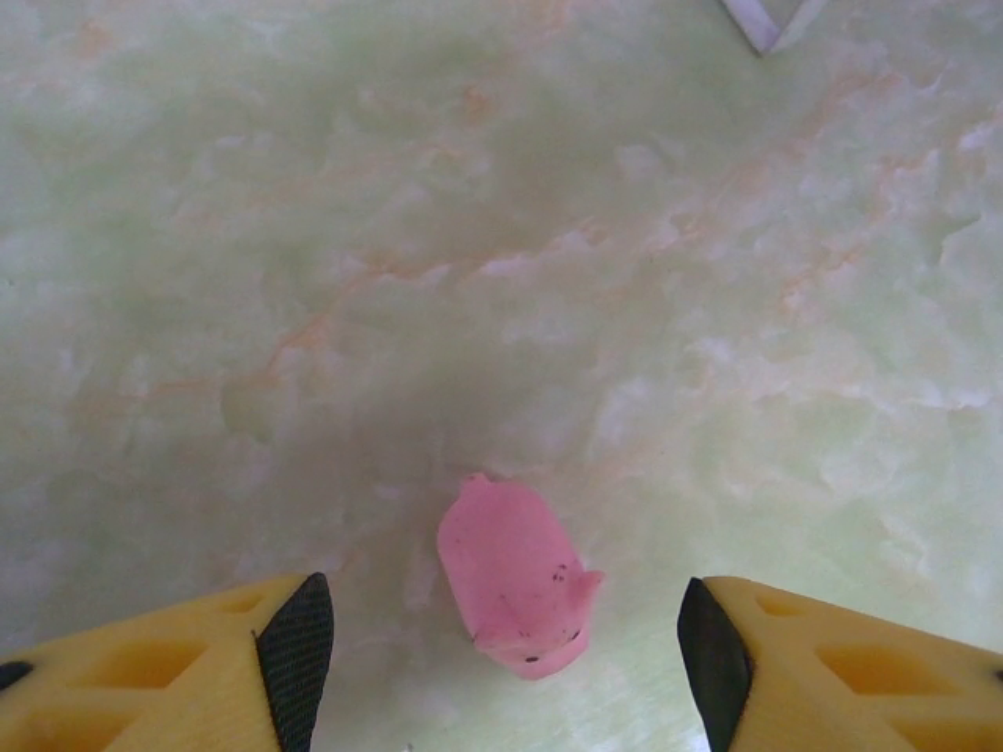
Operator: I need the width of the pink pig. Use millimeters.
Robot: 30
Operator: how long the pink pig in real life
Use millimeters.
Robot: 45
Operator: What distance separates the pink pig from the camera, in millimeters?
Robot: 137
